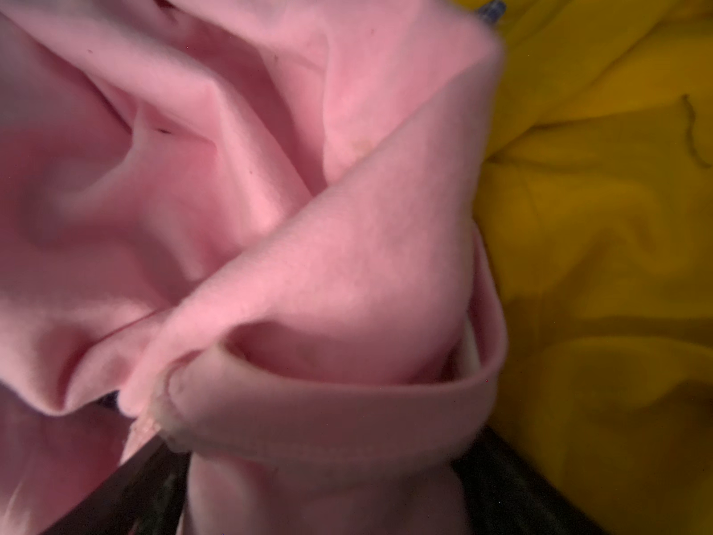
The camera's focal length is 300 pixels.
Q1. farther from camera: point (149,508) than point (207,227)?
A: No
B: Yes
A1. A

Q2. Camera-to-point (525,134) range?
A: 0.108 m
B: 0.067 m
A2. A

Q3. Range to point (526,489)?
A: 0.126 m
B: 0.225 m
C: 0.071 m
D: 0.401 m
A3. C

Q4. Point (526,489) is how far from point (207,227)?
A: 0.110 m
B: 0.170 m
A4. A

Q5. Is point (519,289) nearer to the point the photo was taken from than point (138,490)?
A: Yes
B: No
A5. B

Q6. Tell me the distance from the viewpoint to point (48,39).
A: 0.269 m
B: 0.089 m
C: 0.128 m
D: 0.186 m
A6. B

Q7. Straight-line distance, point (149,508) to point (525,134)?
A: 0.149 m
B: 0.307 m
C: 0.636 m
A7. A

